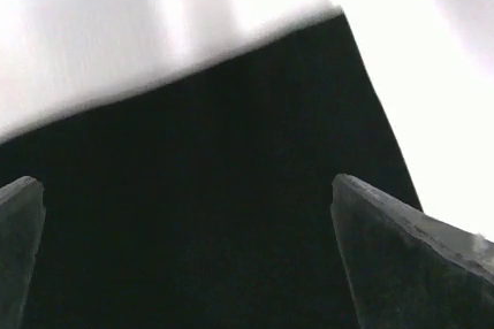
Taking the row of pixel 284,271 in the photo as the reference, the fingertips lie above it.
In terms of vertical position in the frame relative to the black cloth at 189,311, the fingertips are further up.
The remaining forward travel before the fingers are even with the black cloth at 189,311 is 16 millimeters.
